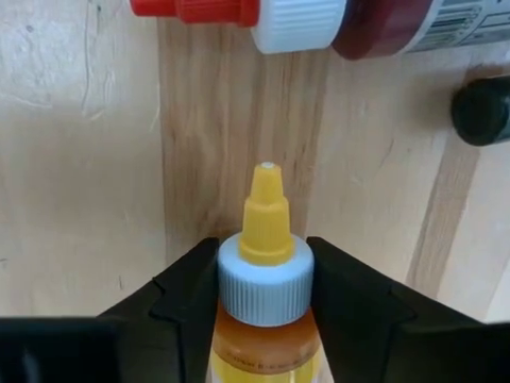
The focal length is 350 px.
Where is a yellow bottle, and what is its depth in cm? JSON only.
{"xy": [266, 336], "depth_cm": 9.1}
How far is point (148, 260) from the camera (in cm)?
11.2
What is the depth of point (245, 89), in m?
0.094
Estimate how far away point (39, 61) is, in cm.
8.4
